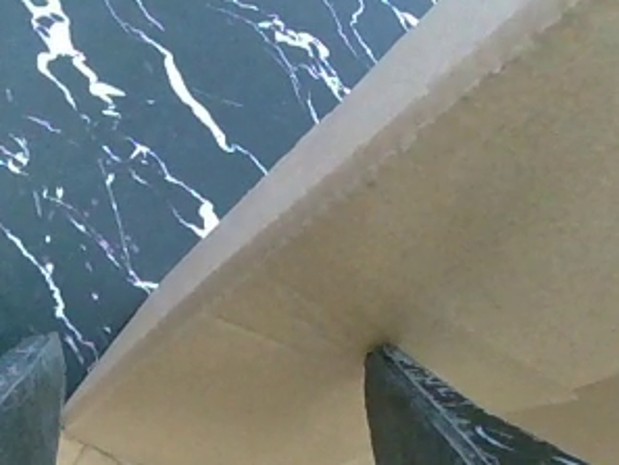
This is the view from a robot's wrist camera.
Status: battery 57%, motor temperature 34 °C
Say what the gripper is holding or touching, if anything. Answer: One finger seems to be touching the brown cardboard-like object, but it isn't clear whether the gripper is holding it.
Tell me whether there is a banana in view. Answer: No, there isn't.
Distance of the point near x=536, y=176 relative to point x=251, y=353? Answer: 7.2 cm
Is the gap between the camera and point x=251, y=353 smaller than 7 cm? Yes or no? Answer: no
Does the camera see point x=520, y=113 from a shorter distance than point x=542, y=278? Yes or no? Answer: yes
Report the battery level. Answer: 57%
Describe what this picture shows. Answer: A brown, cardboard-like object fills much of the view over a dark surface with white marble-like veins, with two dark gripper fingers at the bottom.
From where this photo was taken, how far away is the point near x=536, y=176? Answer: 11.2 cm
